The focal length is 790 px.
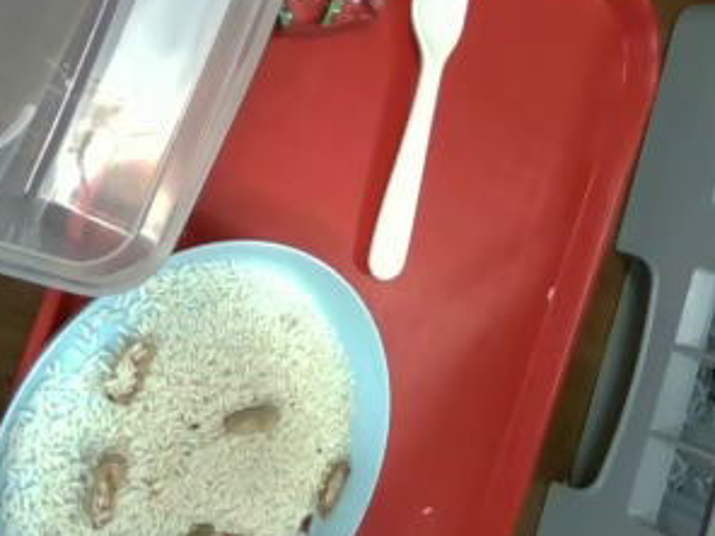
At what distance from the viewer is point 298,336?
1.145ft

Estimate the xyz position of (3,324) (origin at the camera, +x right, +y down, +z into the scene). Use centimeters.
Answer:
(-12.7, 2.0, 27.9)

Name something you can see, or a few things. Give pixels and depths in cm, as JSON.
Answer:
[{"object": "plate", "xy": [327, 324], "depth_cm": 35.6}]

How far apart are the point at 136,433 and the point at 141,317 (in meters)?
0.048

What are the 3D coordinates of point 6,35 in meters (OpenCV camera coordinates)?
(-0.118, -0.079, 0.260)

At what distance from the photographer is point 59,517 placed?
0.961ft

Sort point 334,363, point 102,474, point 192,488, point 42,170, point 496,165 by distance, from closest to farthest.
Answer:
1. point 42,170
2. point 102,474
3. point 192,488
4. point 334,363
5. point 496,165

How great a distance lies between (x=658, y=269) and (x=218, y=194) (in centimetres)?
28.3

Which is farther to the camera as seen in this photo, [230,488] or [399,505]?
[399,505]

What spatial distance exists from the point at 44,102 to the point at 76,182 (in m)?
0.030

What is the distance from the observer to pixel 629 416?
473 mm

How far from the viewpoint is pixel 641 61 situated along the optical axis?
0.464 m

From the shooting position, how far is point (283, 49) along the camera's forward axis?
32.7cm

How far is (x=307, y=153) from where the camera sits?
343 mm

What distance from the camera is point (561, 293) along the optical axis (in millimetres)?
464

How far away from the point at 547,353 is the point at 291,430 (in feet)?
0.588

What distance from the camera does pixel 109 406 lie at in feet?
0.980
